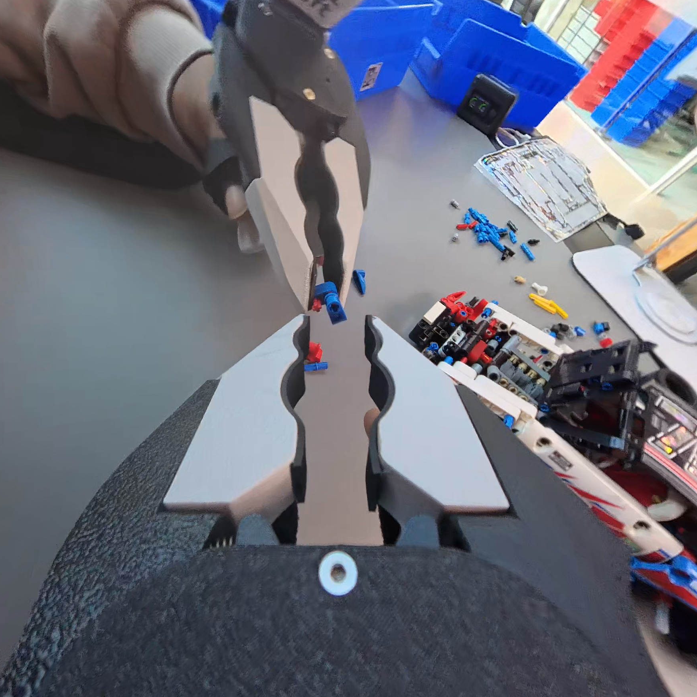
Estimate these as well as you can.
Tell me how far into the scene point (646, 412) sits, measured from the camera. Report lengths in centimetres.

roughly 19.1 cm

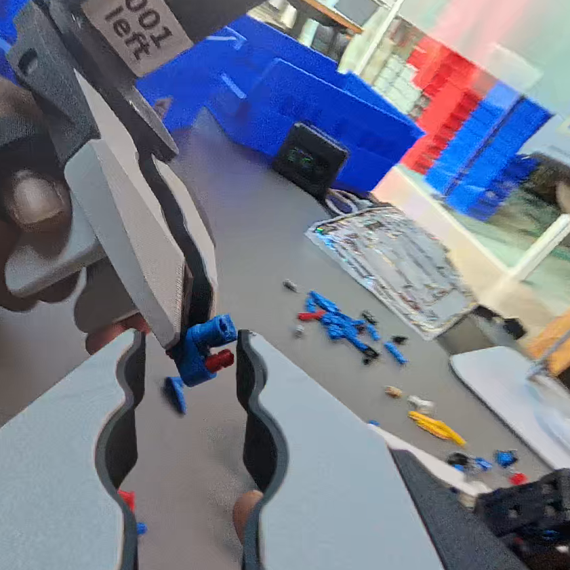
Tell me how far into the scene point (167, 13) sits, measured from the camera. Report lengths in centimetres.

roughly 24.1 cm

